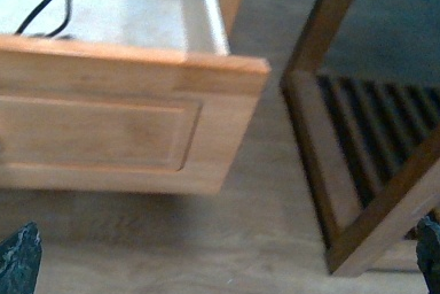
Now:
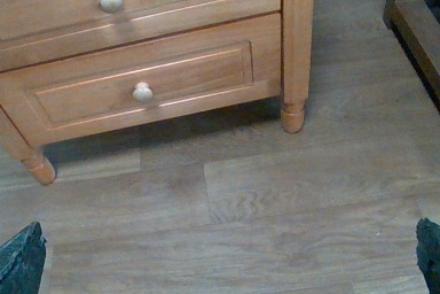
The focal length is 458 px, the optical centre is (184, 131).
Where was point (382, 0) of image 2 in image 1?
[281, 68]
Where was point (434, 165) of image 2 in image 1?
[293, 227]
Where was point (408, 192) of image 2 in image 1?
[265, 247]
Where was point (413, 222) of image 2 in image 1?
[263, 275]
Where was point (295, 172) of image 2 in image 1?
[166, 205]
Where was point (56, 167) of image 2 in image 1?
out of view
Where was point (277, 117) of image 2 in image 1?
hidden
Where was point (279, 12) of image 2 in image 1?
hidden
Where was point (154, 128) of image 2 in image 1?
hidden
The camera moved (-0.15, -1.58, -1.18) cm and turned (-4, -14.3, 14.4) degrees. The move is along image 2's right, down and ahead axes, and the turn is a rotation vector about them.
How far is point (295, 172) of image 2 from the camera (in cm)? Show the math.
In image 1: (166, 205)
Lens distortion: small
Without the rotation = (166, 205) rotated by (4, 14.3, -14.4) degrees = (296, 162)
Disparity in y = 162 - 172 = -10 px
Pixels from centre = 162 - 131 = 31 px
Depth = (focal length * move down - pixels from centre * move ahead) / disparity = (458 * (-1.58) - 31 * (-1.18)) / (-10) = (-723.64 - (-36.58)) / (-10) = -687.06 / (-10) = 68.7 cm
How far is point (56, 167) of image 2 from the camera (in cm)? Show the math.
In image 1: out of view, so can't triangulate
Depth by eye: about 76.5 cm
